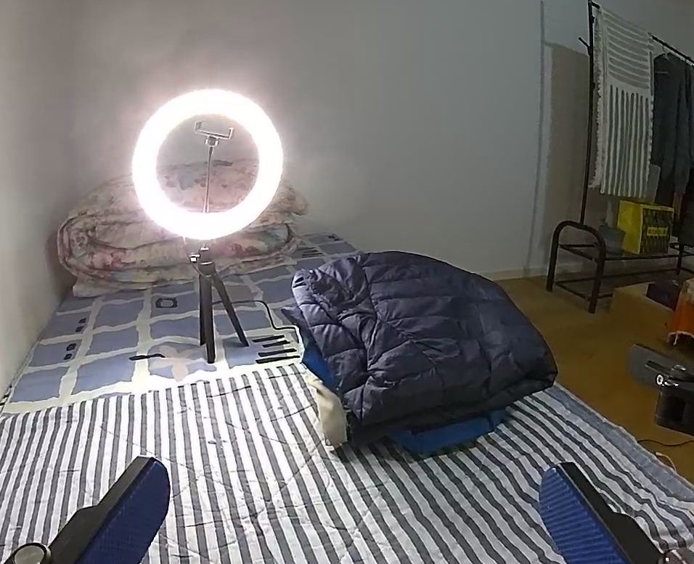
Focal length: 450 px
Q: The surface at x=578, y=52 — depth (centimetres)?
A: 203.3
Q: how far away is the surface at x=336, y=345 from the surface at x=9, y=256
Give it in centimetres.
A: 79.1
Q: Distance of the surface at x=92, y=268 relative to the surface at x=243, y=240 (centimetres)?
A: 45.5
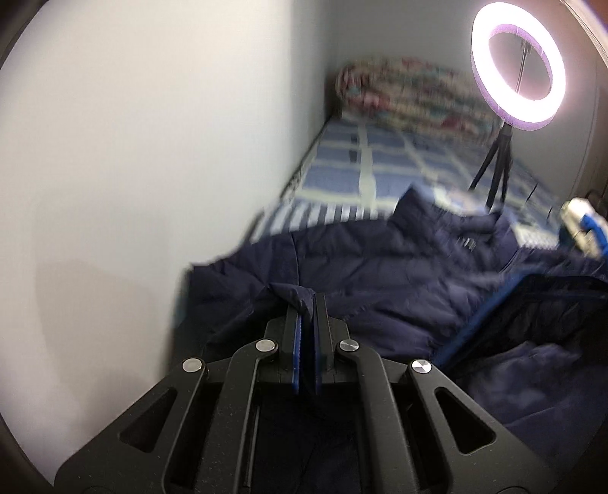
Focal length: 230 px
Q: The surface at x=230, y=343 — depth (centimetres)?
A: 12.1
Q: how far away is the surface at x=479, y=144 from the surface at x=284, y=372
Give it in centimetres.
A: 110.4
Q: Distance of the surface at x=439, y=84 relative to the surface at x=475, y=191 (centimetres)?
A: 49.9
